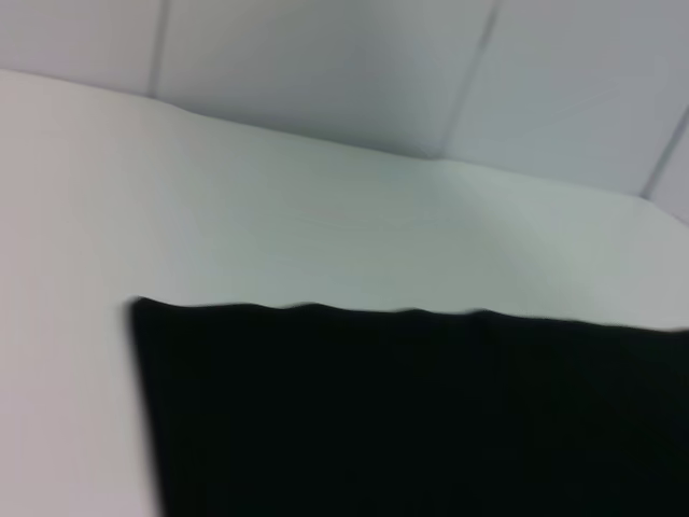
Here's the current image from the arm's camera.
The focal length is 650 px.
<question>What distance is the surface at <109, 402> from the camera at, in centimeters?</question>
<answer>33.4 centimeters</answer>
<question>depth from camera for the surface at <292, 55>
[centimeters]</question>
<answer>74.2 centimeters</answer>
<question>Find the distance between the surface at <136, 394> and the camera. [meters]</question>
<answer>0.342 meters</answer>
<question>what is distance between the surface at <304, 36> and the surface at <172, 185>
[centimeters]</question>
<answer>27.4 centimeters</answer>
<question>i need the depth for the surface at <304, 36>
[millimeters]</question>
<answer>734 millimeters</answer>
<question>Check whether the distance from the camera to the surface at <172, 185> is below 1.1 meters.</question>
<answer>Yes</answer>
